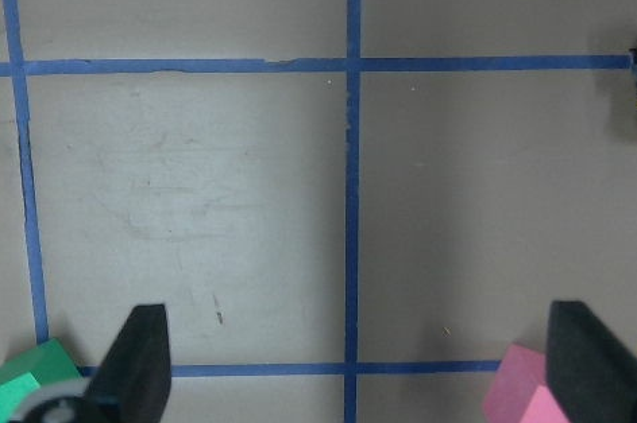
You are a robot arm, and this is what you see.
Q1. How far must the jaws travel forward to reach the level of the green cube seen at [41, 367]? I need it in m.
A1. 0.264 meters.

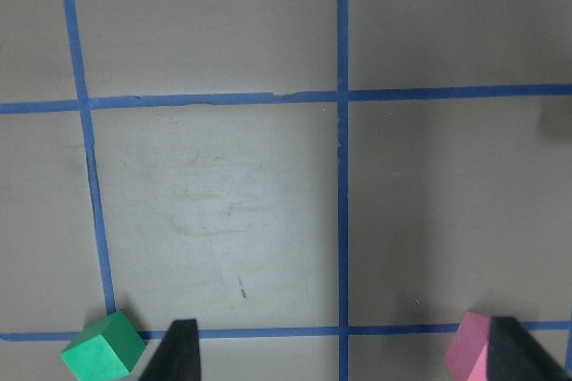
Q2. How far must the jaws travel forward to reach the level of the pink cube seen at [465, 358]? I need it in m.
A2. 0.278 meters.

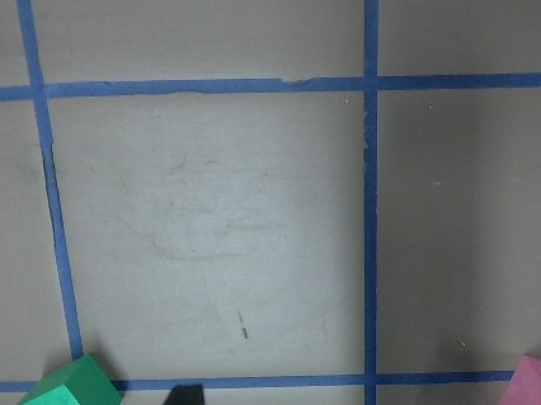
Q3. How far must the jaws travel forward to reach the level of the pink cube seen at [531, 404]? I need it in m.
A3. 0.273 meters.

